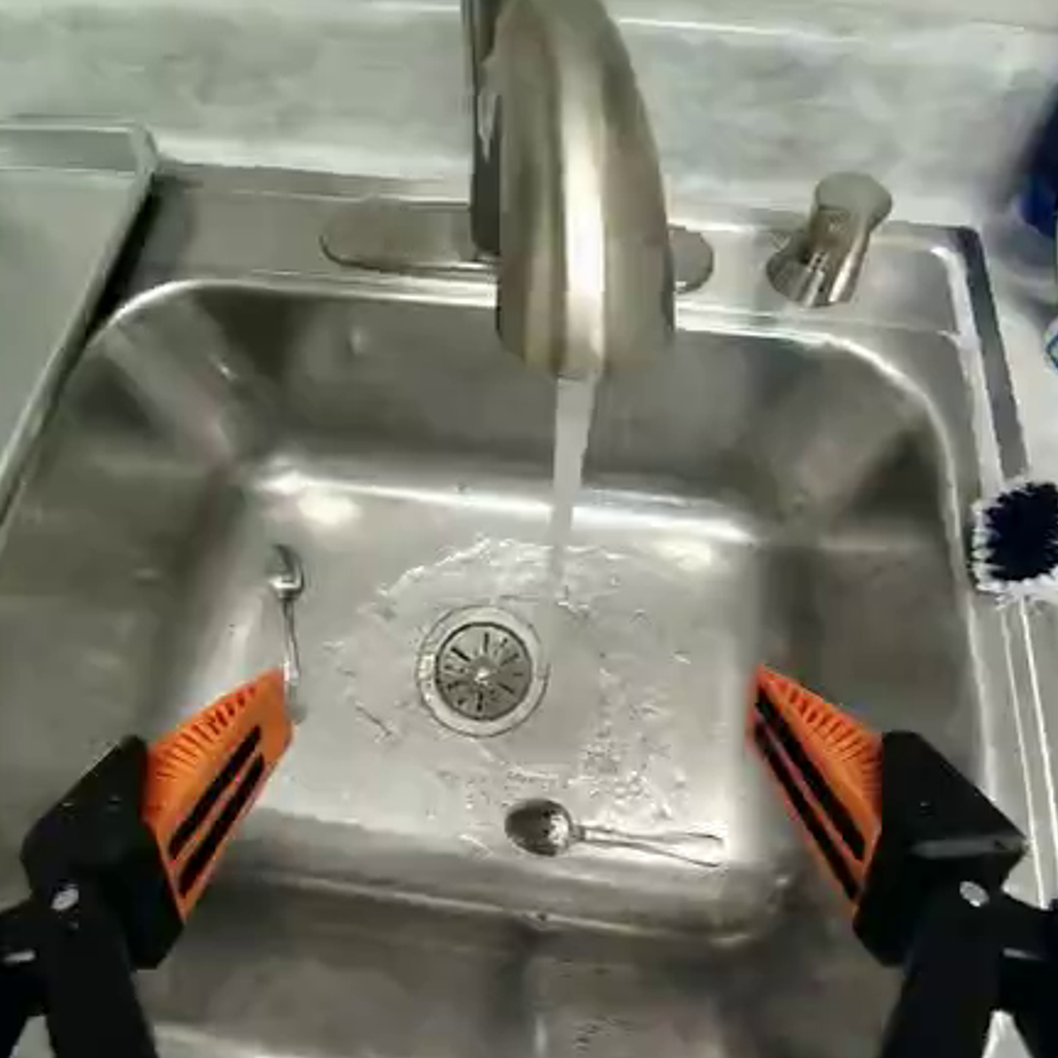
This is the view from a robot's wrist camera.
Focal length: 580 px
the soap pump breadth	4.1 cm
distance camera to the faucet	14.8 cm
sensor-to-soap pump distance	33.9 cm
